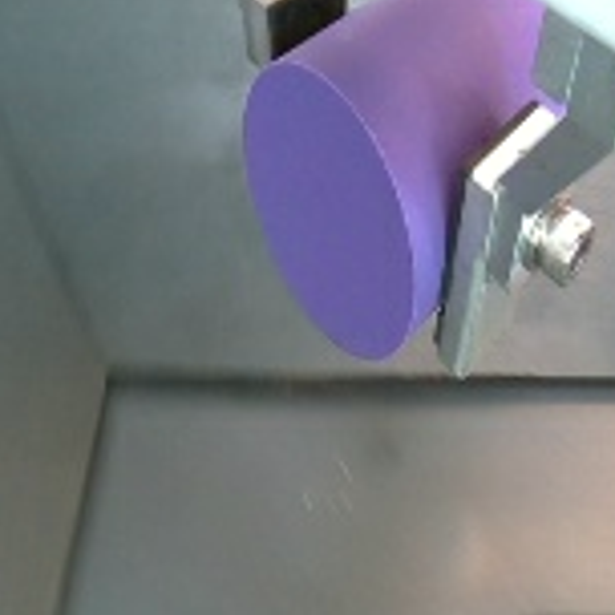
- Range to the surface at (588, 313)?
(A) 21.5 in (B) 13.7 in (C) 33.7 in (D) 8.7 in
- B
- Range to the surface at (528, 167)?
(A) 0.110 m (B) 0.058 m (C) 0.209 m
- A
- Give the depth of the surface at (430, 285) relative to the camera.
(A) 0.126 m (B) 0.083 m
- A
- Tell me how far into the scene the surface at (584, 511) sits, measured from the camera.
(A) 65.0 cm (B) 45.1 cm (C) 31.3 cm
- C
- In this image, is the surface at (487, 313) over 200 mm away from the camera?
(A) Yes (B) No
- B
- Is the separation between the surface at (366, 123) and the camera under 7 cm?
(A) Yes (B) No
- B
